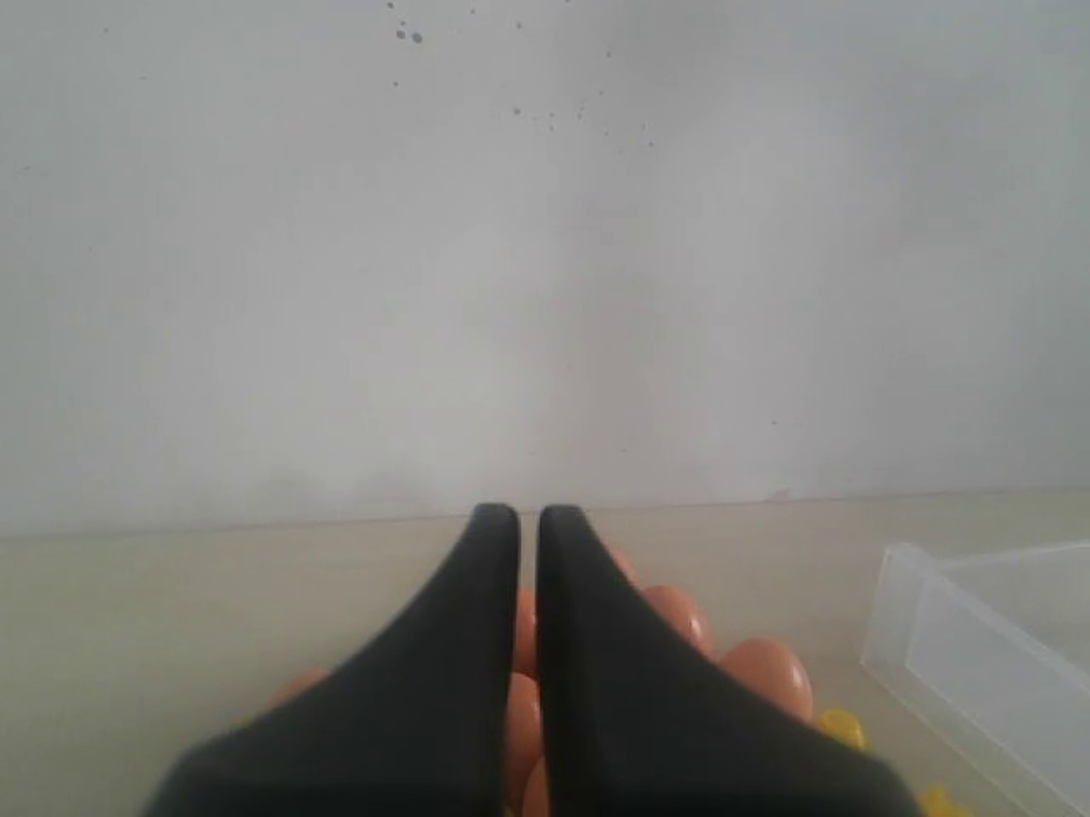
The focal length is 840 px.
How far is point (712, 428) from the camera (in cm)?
62.5
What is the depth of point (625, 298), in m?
0.575
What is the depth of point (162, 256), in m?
0.508
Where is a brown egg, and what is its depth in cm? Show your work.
Location: (762, 664)
Opposite edges: (735, 645), (811, 696)
Apparent size = sqrt((811 - 735)^2 + (696 - 645)^2) = 92 px
Real size ≈ 3.5 cm
Depth = focal length * real size / apparent size = 840 * 3.5 / 92 = 32.0 cm
